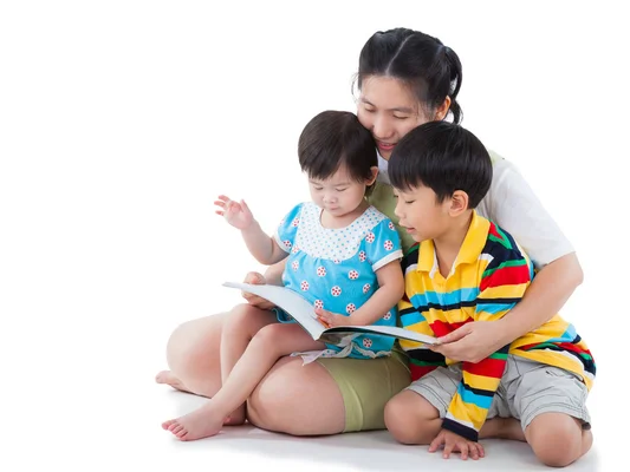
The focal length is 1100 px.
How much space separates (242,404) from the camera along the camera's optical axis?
3.20 m

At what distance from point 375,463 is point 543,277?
69 cm

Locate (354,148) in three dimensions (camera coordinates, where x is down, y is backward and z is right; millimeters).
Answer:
(-247, -3097, 109)

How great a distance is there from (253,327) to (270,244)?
304mm

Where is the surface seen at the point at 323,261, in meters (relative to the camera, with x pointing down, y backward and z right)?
(0.07, -3.20, 0.02)

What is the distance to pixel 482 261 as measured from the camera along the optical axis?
3007 millimetres

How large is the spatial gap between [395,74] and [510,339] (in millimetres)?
822

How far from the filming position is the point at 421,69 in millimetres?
3163

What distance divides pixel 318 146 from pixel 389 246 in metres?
0.35

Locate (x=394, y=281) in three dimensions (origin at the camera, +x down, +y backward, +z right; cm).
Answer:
(13, -313, 22)

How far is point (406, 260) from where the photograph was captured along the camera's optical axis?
3.17 metres

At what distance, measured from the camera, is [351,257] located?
3.16m

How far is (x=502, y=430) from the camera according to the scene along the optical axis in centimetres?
314

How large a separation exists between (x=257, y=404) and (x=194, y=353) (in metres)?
0.42

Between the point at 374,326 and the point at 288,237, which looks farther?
the point at 288,237

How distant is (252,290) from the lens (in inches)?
122

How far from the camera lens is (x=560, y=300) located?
120 inches

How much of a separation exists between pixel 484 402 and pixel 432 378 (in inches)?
7.5

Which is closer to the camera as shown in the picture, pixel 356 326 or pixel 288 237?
pixel 356 326

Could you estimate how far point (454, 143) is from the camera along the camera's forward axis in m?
2.96
